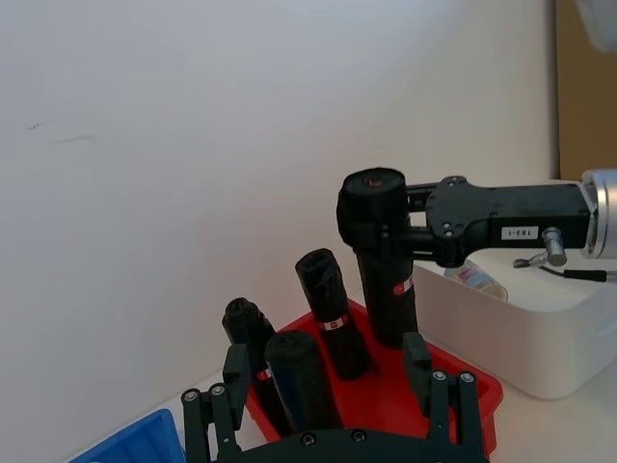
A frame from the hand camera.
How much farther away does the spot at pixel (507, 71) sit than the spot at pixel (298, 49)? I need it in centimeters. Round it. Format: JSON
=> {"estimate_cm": 19}
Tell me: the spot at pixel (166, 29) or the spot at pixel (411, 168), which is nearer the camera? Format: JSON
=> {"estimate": "spot at pixel (166, 29)"}
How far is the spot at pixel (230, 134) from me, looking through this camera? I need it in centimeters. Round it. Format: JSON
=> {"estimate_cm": 49}
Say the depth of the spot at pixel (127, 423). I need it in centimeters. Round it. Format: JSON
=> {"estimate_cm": 49}
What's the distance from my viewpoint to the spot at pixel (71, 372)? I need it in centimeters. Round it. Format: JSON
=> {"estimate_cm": 44}
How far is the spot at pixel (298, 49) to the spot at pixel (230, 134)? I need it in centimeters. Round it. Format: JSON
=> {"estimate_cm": 15}
